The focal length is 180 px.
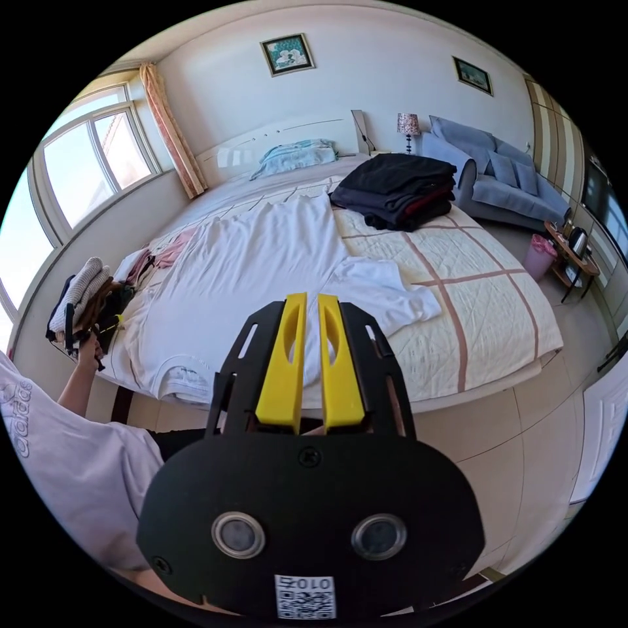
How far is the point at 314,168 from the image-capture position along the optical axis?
1.230 m

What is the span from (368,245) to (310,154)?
1.653 meters

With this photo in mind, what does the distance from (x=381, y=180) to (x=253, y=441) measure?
645 millimetres

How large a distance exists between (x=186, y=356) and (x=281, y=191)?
0.989 m

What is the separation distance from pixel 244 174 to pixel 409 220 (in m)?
2.183

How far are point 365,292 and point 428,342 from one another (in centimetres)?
14.2

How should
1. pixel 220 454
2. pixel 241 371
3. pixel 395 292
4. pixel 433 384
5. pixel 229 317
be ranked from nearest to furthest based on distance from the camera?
pixel 220 454 → pixel 241 371 → pixel 433 384 → pixel 395 292 → pixel 229 317

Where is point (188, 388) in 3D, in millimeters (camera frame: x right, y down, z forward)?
(-289, 155, 346)

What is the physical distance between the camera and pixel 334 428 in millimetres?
60

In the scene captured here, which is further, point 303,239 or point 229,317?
point 303,239

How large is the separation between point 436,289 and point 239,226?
0.741 metres

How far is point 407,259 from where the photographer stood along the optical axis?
0.362 metres

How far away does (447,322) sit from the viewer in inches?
10.24

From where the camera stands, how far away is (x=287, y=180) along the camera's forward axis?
3.579 ft

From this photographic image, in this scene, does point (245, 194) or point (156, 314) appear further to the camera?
point (245, 194)

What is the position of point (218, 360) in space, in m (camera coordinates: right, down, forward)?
(-0.189, 0.078, 0.328)

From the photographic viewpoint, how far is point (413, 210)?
39.4 cm

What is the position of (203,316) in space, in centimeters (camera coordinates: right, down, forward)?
(-26.4, -0.9, 39.4)

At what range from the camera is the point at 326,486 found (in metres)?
0.038

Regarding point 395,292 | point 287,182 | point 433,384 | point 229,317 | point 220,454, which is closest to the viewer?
point 220,454

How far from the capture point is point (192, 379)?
1.106 ft

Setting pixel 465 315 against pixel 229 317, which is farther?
pixel 229 317

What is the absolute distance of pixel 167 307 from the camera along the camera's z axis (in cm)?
45.8
